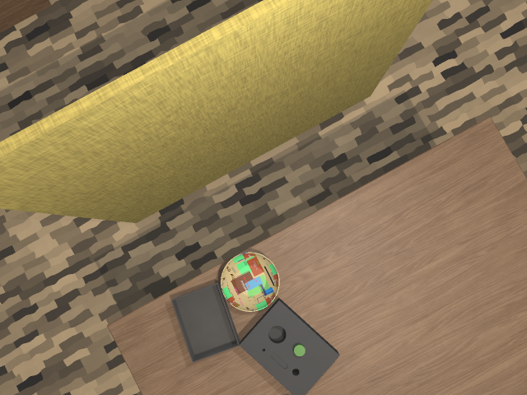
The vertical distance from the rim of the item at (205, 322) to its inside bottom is 33 mm.
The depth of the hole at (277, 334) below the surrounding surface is 30 mm.
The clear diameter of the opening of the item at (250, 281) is 121 mm.
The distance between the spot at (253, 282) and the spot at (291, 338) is 143 mm.
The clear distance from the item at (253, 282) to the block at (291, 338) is 8 mm.
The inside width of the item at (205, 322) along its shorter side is 101 mm.
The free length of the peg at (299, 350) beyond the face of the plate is 14 mm.
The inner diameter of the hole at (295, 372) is 15 mm.
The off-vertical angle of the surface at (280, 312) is 90°.
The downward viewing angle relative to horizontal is 85°.
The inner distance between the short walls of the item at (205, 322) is 134 mm.
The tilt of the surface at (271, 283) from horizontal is 41°.
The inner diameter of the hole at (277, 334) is 36 mm.
